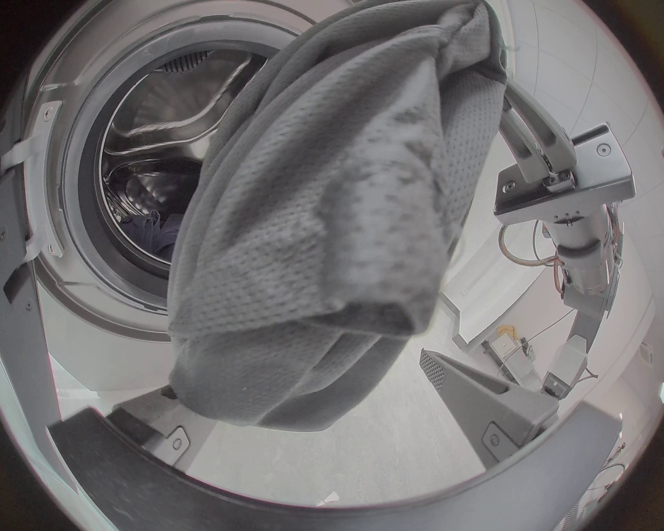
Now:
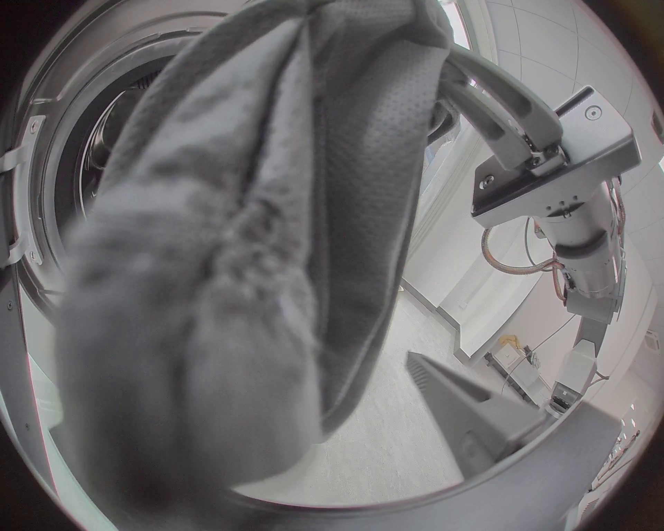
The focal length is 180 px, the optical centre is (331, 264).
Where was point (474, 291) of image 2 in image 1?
[476, 279]
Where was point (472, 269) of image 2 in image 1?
[476, 257]
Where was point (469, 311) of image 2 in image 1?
[470, 299]
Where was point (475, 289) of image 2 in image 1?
[477, 277]
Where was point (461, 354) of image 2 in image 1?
[459, 339]
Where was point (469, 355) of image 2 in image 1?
[467, 341]
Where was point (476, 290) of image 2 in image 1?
[478, 278]
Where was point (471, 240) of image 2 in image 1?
[477, 228]
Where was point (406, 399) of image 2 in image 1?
[406, 379]
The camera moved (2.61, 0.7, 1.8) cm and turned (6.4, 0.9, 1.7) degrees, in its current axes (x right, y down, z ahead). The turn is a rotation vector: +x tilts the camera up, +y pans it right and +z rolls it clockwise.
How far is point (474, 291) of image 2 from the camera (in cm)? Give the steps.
Match in image 1: (476, 279)
Lens distortion: too large to triangulate
Depth by eye ≈ 195.5 cm
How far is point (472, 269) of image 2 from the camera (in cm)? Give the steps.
Match in image 1: (476, 257)
Lens distortion: too large to triangulate
Depth by eye ≈ 194.6 cm
